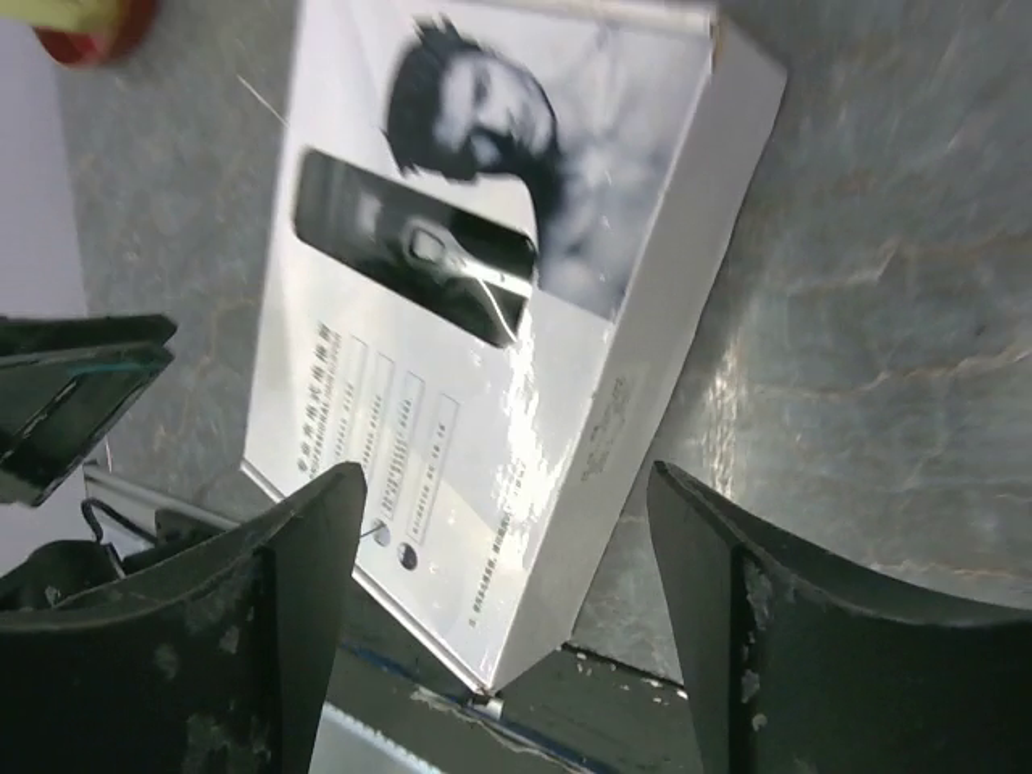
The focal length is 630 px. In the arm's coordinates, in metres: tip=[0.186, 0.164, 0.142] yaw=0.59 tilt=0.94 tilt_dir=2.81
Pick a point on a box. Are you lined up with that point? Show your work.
Box: at (532, 453)
Where the gripper would land if it went straight down: (721, 395)
Gap right in the picture ~ -0.048 m
Gap up in the picture ~ -0.018 m
Picture right, in the arm's axes = (cos(yaw), sin(yaw)) = (cos(0.59), sin(0.59)) = (0.831, 0.556)
Picture up, in the arm's axes = (-sin(yaw), cos(yaw)) = (-0.556, 0.831)
Move = gap right * picture right + gap up * picture up = -0.048 * (0.831, 0.556) + (-0.018) * (-0.556, 0.831) = (-0.030, -0.042) m
New position = tip + move = (0.186, 0.164) + (-0.030, -0.042) = (0.156, 0.122) m
Length of the move = sqrt((-0.030)**2 + (-0.042)**2) = 0.052 m
Lined up (within 0.02 m)? 0.052 >= 0.02, so no
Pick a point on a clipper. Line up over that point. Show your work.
Clipper: at (411, 242)
Where the gripper would land if it went straight down: (721, 395)
Gap right in the picture ~ -0.110 m
Gap up in the picture ~ 0.062 m
Picture right, in the arm's axes = (cos(yaw), sin(yaw)) = (cos(0.59), sin(0.59)) = (0.831, 0.556)
Picture up, in the arm's axes = (-sin(yaw), cos(yaw)) = (-0.556, 0.831)
Move = gap right * picture right + gap up * picture up = -0.110 * (0.831, 0.556) + 0.062 * (-0.556, 0.831) = (-0.126, -0.010) m
New position = tip + move = (0.186, 0.164) + (-0.126, -0.010) = (0.060, 0.154) m
Length of the move = sqrt((-0.126)**2 + (-0.010)**2) = 0.126 m
Lined up to begin with (within 0.02 m)? 0.126 >= 0.02, so no
